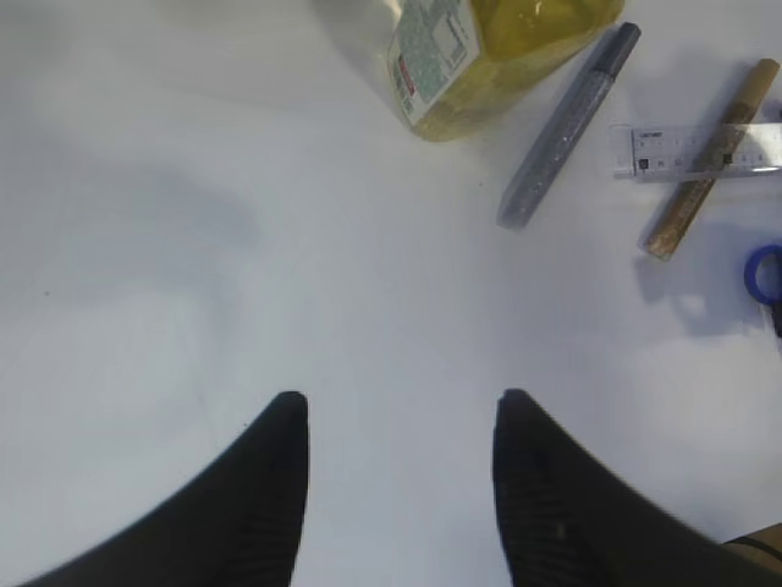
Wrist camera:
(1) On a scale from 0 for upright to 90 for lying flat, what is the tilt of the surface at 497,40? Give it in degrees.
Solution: 47
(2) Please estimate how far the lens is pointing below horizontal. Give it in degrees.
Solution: 81
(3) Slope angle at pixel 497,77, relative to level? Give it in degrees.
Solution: 87
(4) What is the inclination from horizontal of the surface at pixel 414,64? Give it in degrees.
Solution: 89
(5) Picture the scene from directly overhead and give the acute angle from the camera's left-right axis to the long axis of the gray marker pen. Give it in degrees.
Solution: 58
